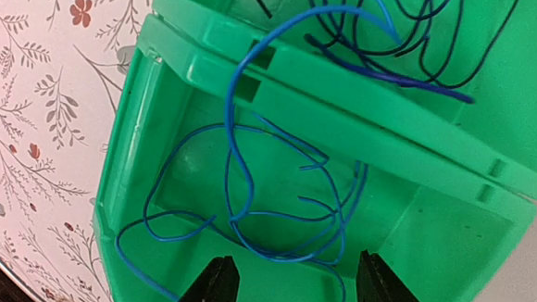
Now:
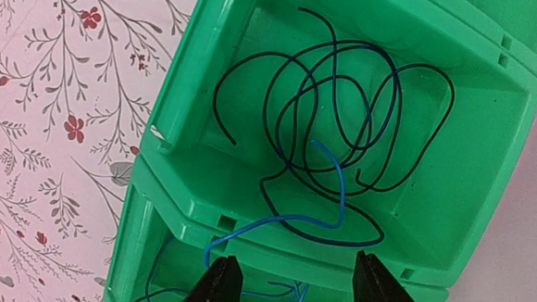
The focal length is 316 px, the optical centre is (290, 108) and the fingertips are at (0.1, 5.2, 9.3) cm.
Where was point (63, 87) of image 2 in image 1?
out of view
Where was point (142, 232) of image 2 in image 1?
[142, 109]
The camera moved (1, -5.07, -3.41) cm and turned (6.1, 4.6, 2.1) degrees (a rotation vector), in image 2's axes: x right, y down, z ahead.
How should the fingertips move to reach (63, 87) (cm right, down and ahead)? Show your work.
Same point in image 1: out of view, so can't triangulate
Depth ~ 17.8 cm
Right of the camera ~ -15.6 cm
Down from the camera ~ -1.4 cm
Offset = (right, down, depth) - fingertips = (-15.6, -1.4, 17.8) - (0.1, 5.2, 9.3) = (-15.7, -6.6, 8.5) cm
If I closed now, would that point be between the fingertips? no
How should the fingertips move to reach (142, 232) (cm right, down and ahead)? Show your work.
Same point in image 1: (142, 109)
Lens distortion: too large to triangulate
Depth ~ 14.9 cm
Right of the camera ~ -8.0 cm
Down from the camera ~ 6.7 cm
Offset = (right, down, depth) - fingertips = (-8.0, 6.7, 14.9) - (0.1, 5.2, 9.3) = (-8.1, 1.5, 5.6) cm
If I closed now, would that point be between the fingertips? no
